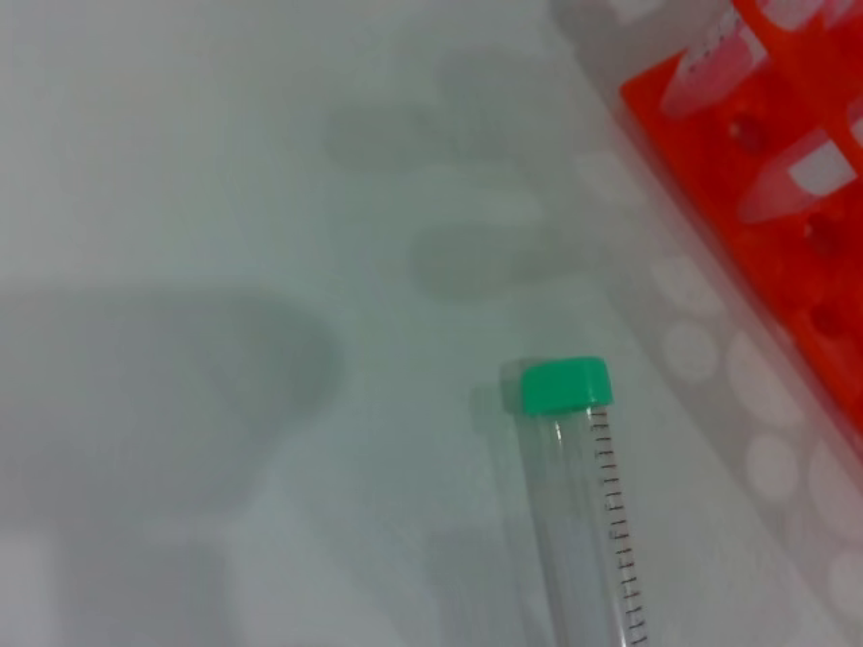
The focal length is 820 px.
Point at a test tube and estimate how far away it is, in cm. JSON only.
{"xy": [564, 427], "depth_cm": 19.8}
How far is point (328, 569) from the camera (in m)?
0.174
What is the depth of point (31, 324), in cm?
17.0
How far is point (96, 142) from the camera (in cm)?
18.5
